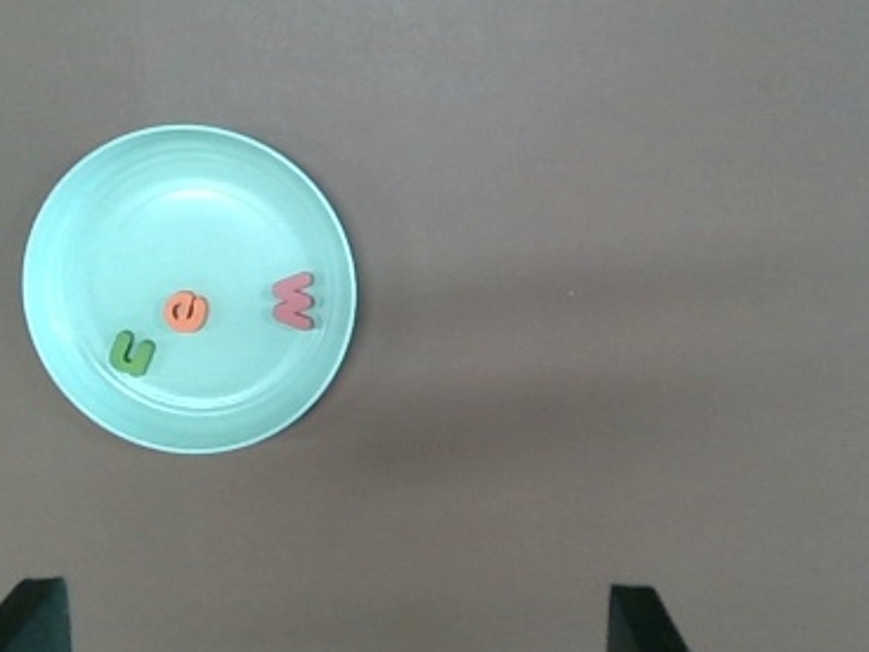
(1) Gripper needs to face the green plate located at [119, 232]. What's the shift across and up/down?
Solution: 16.2 cm to the left; 3.7 cm up.
